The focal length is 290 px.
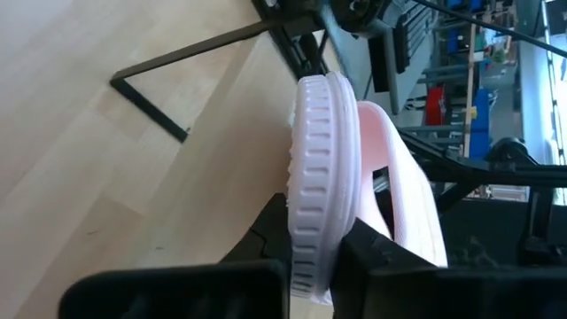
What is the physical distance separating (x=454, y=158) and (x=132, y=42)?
0.502m

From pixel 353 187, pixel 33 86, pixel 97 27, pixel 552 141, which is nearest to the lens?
pixel 353 187

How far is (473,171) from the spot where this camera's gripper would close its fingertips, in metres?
0.495

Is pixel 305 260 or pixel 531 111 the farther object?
pixel 531 111

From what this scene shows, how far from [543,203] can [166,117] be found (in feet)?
2.448

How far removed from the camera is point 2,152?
0.178m

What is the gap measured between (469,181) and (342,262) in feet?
1.751

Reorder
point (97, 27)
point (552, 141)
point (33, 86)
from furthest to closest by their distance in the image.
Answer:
point (552, 141), point (97, 27), point (33, 86)

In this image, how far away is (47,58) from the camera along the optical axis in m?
0.195

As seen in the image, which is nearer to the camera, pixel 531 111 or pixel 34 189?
pixel 34 189

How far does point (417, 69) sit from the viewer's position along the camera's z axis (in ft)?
2.958

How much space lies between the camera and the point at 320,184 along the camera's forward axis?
0.073 meters

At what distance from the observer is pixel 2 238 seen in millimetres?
178

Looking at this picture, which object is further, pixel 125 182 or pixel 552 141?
pixel 552 141

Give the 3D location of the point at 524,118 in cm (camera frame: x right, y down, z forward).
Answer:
(332.5, -61.3, 395.2)

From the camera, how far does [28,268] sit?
189mm

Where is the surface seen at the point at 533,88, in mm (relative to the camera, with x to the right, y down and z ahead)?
(3548, -1060, 4053)

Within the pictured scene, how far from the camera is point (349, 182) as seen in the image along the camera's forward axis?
73 millimetres

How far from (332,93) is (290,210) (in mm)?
35

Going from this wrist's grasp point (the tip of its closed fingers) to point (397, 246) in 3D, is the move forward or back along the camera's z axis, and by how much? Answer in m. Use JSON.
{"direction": "back", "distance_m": 0.041}

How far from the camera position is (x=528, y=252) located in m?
0.625

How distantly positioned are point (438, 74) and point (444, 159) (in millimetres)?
4944

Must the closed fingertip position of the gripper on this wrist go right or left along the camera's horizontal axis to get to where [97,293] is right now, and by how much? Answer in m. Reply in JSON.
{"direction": "left", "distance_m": 0.034}

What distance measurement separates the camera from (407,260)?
0.061 m

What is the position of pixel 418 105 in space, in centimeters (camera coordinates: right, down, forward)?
(218.0, -92.5, 468.1)

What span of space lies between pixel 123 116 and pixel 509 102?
5.295m

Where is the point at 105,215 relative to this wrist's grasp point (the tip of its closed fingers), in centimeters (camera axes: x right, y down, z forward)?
(-15.5, 2.4, 11.9)
